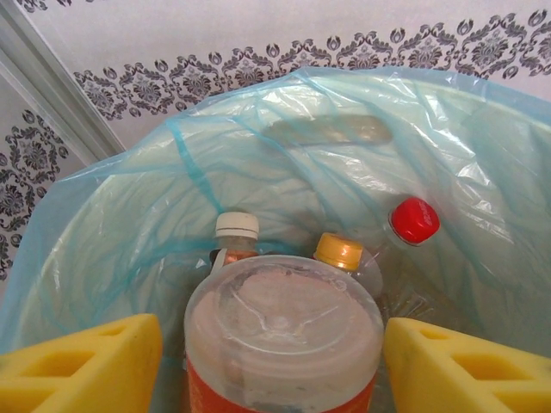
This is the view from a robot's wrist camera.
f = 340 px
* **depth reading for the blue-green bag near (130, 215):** 19.2 cm
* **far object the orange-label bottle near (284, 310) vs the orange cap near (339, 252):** the orange cap
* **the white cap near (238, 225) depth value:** 24.2 cm
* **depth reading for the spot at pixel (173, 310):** 23.4 cm
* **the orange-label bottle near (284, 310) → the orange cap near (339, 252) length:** 14.4 cm
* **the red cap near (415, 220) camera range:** 22.8 cm
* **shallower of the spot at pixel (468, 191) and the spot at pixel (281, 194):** the spot at pixel (468, 191)
